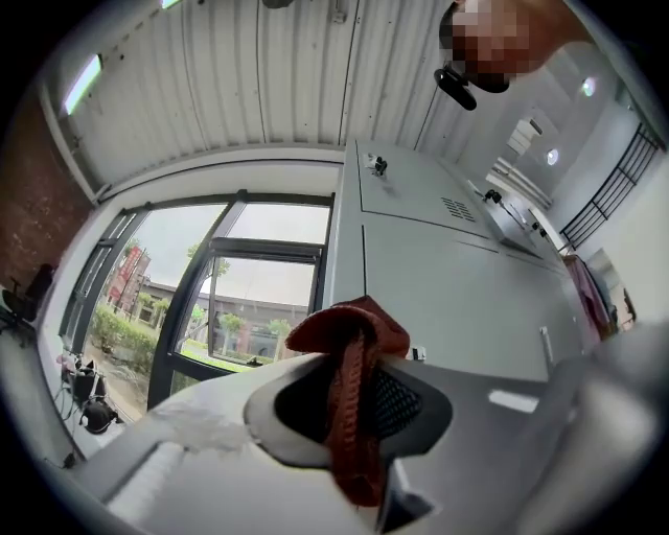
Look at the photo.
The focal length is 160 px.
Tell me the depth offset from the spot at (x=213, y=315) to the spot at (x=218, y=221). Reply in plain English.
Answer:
Roughly 21.7 centimeters.
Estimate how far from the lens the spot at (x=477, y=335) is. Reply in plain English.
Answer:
Somewhere near 13.1 centimeters.
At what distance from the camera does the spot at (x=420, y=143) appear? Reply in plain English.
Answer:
Estimated at 102.4 centimeters.
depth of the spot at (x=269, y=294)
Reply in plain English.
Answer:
The depth is 99.5 centimeters.
